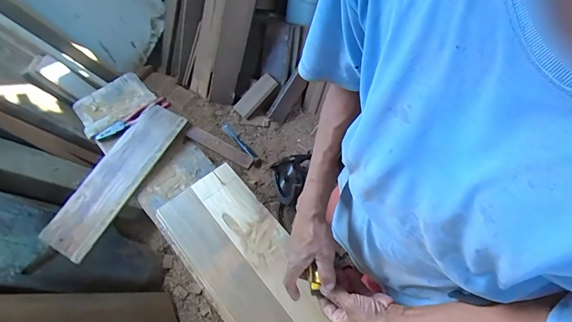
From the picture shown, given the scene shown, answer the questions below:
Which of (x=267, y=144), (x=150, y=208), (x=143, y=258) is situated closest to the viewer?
(x=150, y=208)

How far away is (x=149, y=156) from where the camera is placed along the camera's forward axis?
32.25 inches

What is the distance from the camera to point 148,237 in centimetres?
121.4

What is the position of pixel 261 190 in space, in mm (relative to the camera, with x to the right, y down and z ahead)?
(-100, 126, 1432)

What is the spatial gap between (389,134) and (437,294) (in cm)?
30.1

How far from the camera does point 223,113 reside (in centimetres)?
156.8

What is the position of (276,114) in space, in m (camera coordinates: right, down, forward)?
(-0.043, -0.215, 1.585)

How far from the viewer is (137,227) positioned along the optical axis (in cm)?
118.9

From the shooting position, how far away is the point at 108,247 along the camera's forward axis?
3.400ft

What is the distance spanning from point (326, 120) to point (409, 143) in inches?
8.02

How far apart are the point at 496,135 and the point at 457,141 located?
3.3 centimetres

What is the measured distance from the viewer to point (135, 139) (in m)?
0.834

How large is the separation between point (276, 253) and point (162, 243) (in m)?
0.706

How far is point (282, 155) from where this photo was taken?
1542mm

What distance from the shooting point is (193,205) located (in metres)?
0.740

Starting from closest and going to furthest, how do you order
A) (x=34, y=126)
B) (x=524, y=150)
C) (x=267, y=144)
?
1. (x=524, y=150)
2. (x=34, y=126)
3. (x=267, y=144)

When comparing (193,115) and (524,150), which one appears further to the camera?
(193,115)

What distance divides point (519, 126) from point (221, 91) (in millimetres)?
1491

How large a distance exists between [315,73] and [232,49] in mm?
1163

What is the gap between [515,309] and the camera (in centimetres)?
37.0

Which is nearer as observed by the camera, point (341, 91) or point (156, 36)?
point (341, 91)

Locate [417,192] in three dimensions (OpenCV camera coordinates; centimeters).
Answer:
(13.1, 3.1, 32.9)

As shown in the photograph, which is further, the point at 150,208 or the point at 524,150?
the point at 150,208
